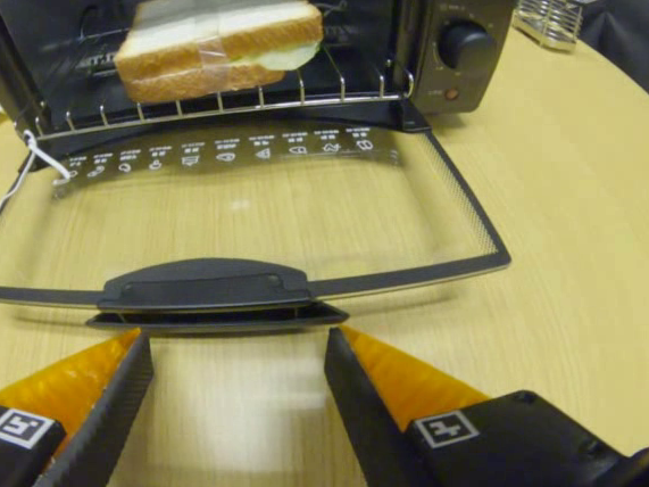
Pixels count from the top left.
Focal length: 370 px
camera-to-point (530,340) distance:
170 millimeters
Distance (point (530,340), the door handle seen at (205,283)):
172 millimeters
nearest pick (point (264,378), point (276,115)):
point (264,378)
distance between the toaster oven seen at (233,7) and point (276,115):
97 millimeters
far object the door handle seen at (205,283) vs point (377,371):
the door handle seen at (205,283)
depth excess of point (99,113) over the toaster oven seen at (233,7):
51 millimeters
